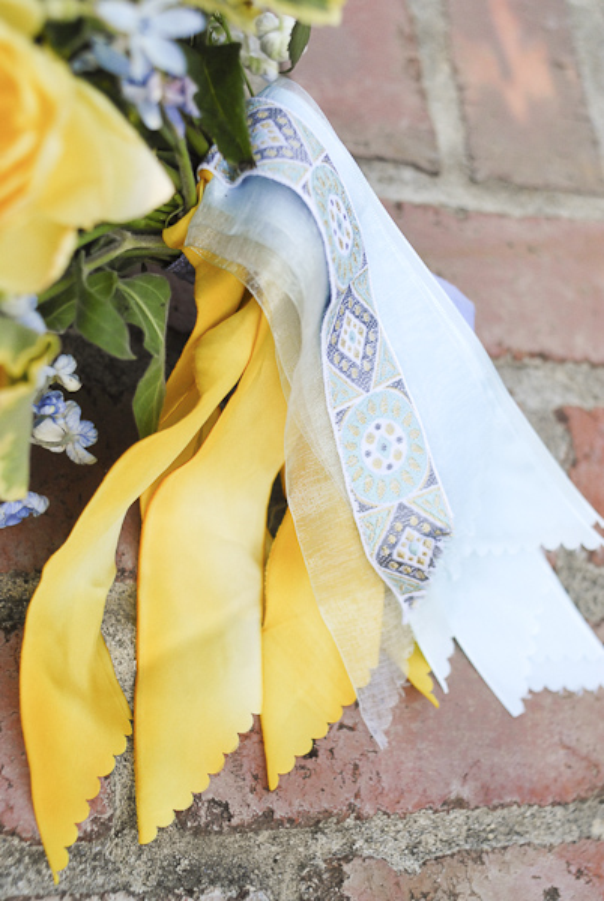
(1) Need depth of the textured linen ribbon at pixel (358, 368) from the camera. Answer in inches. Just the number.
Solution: 19.1
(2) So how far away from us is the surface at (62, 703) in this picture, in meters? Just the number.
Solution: 0.462
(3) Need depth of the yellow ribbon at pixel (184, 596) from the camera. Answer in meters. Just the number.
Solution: 0.492
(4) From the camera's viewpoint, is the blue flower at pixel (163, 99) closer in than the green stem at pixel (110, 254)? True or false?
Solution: True
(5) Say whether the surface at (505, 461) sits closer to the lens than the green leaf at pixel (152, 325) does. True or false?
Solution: False
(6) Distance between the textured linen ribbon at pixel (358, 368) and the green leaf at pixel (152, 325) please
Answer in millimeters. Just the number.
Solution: 88
